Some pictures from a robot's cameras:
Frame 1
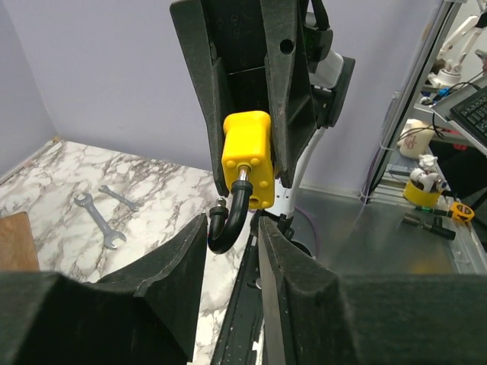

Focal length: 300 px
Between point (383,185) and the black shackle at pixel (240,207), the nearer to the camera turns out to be the black shackle at pixel (240,207).
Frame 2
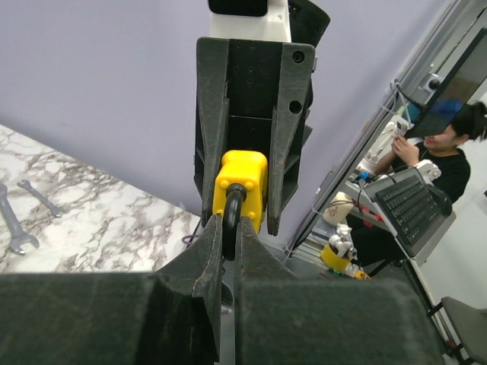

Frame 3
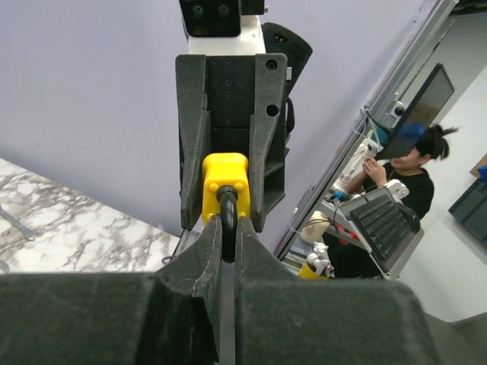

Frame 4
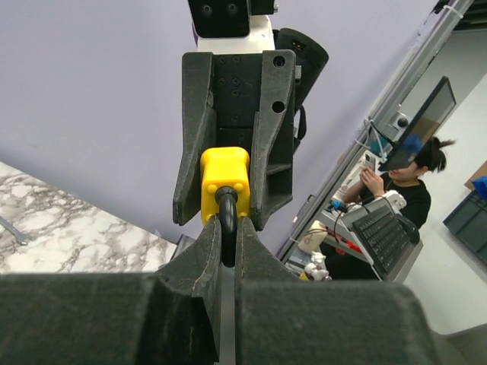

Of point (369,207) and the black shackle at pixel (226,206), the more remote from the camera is point (369,207).
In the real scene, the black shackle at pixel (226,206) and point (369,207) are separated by 0.73 m, point to point.
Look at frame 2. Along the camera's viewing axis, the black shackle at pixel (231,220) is 0.13 m out.
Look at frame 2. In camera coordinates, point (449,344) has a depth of 2.12 m.
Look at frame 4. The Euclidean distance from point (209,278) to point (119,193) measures 0.88 m.
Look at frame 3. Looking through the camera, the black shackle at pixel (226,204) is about 0.14 m away.
